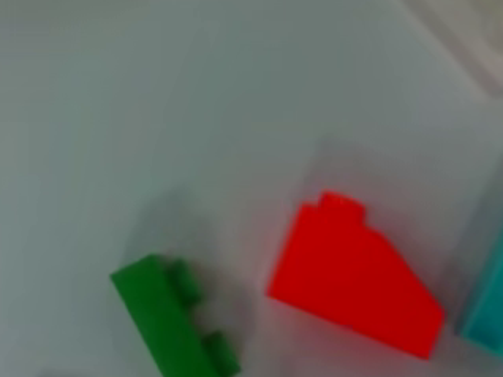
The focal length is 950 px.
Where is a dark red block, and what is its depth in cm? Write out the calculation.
Location: (342, 273)
Endpoints: (288, 238), (432, 296)
Span in pixels = sqrt((432 - 288)^2 + (296 - 238)^2) = 155 px
Actual span: about 2.9 cm
Distance = focal length * actual span / span in pixels = 950 * 2.9 / 155 = 17.8 cm
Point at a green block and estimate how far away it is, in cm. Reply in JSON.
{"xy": [158, 292], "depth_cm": 18.5}
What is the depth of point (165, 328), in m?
0.184
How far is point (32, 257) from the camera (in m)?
0.199
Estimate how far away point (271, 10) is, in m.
0.198
